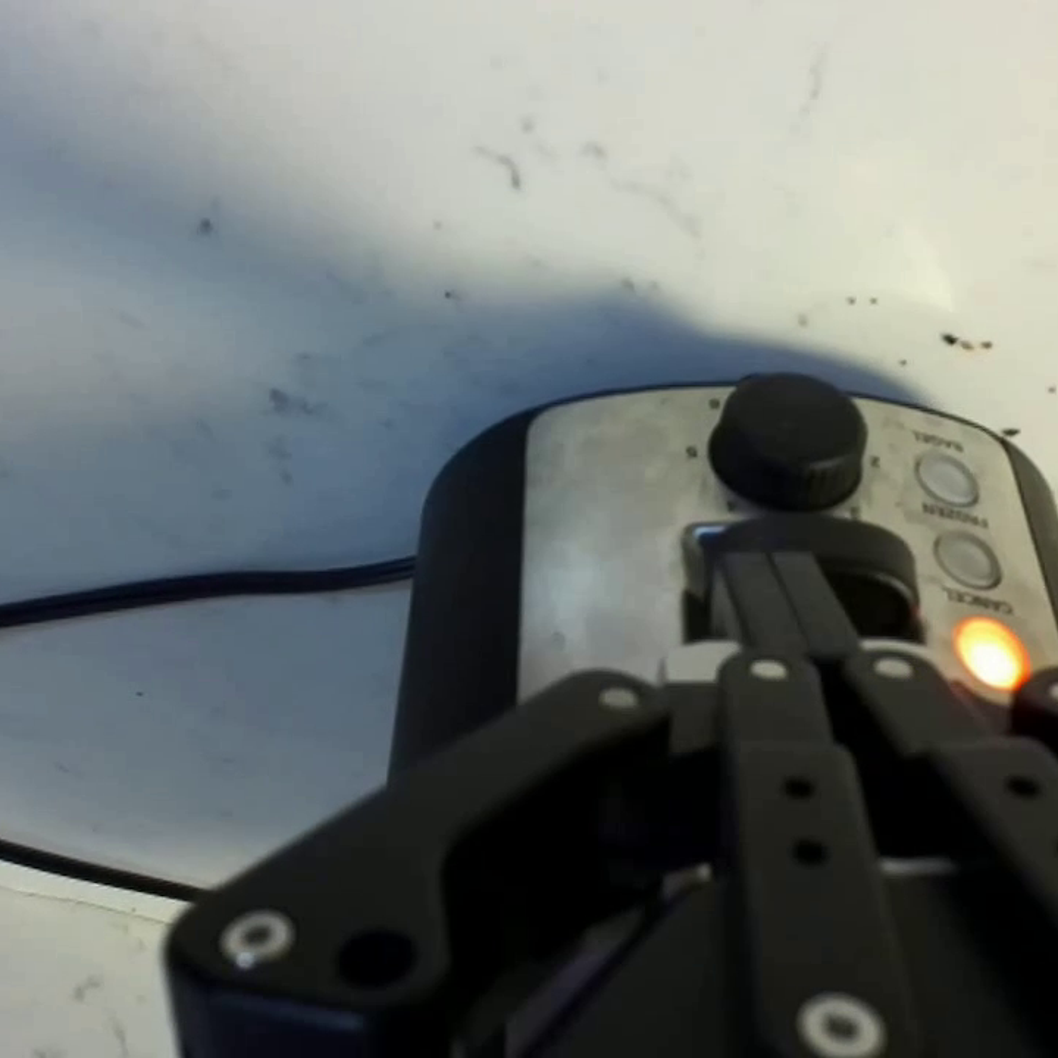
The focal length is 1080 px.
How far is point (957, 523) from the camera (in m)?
0.201
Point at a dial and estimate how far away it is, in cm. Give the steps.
Position in the image: (789, 440)
Endpoints: (709, 443), (866, 443)
Size in pixels = 866 − 709 = 157 px
Real size ≈ 2.8 cm
Depth = focal length × real size ÷ size in pixels = 1080 × 2.8 ÷ 157 = 19.3 cm
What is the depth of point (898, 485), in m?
0.203
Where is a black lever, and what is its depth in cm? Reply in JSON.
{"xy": [877, 550], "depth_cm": 19.0}
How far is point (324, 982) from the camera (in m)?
0.080
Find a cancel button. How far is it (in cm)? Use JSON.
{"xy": [991, 654], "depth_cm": 18.4}
